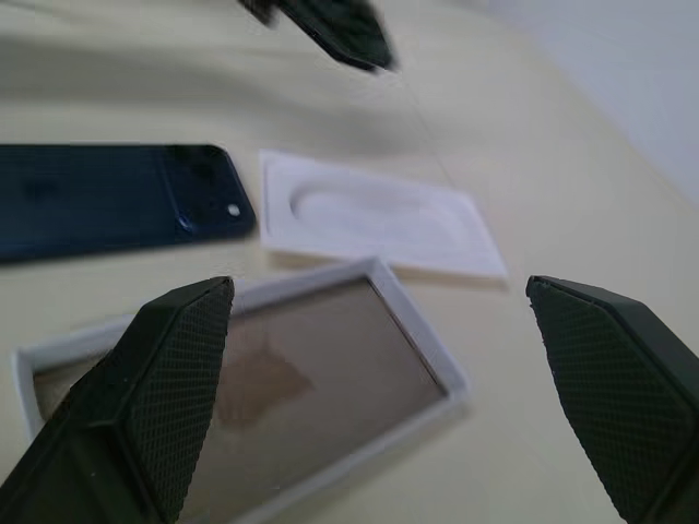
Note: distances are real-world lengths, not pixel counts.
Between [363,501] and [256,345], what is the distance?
0.079 m

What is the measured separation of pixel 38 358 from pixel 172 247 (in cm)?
7.8

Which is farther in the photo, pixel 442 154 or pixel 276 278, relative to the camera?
pixel 442 154

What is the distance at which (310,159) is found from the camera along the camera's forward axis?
0.987 ft

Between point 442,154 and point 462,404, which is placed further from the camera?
point 442,154

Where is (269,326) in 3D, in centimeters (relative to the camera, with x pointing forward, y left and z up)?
(20.6, 3.5, -3.1)

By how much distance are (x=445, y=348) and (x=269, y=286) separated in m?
0.097

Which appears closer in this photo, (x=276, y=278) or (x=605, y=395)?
(x=605, y=395)

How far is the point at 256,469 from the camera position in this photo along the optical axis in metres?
0.161

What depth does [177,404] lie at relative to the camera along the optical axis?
7.0 cm

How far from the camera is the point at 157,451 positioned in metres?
0.063

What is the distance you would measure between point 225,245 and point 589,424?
193mm

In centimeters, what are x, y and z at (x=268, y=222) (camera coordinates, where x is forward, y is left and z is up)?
(25.1, 4.4, 2.3)

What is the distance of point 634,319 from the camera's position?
0.070m

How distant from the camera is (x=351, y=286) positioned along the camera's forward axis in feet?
0.784

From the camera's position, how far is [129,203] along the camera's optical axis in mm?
224

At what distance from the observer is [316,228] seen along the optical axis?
0.848ft

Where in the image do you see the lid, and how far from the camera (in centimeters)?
(419, 326), 23.3 centimeters

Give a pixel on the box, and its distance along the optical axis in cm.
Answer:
(383,219), 28.4 cm

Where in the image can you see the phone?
[110,197]
